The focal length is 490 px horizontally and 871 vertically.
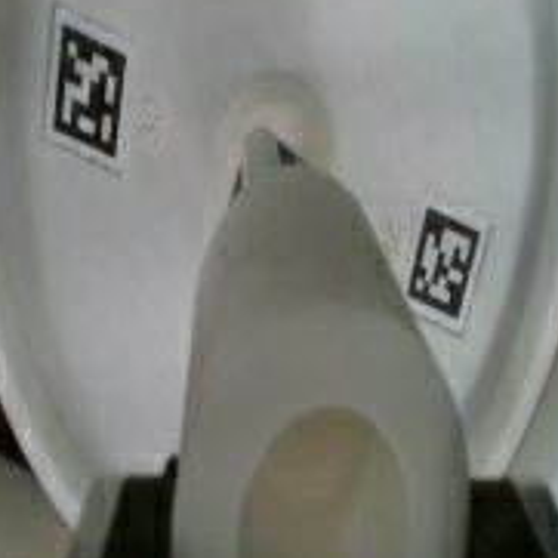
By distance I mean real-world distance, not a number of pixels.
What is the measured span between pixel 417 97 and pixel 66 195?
0.12 meters

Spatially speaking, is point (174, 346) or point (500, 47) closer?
point (500, 47)

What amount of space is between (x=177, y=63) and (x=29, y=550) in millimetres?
110

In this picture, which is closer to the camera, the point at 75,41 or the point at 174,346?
the point at 75,41

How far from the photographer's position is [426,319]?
17.7 centimetres

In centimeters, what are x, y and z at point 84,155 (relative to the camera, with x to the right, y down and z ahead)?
(-6.4, -2.3, 16.2)

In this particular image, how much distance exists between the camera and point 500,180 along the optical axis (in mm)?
166

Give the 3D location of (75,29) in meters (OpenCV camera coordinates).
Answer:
(-0.064, -0.044, 0.153)

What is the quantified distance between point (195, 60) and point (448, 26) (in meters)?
0.08

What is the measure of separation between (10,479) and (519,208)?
193mm

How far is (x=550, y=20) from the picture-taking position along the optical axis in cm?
15.1

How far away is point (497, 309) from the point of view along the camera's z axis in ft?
0.58

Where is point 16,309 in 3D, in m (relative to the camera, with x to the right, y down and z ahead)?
(-0.091, 0.006, 0.170)

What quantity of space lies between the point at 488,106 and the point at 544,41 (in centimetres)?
2.0

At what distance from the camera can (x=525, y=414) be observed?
6.76 inches

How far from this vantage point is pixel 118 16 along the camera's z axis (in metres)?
0.15

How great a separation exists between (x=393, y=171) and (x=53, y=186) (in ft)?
0.38

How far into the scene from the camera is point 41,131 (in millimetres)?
160

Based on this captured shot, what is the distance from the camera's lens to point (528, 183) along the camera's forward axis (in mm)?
165

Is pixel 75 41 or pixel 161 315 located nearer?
pixel 75 41

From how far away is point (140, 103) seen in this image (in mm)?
158
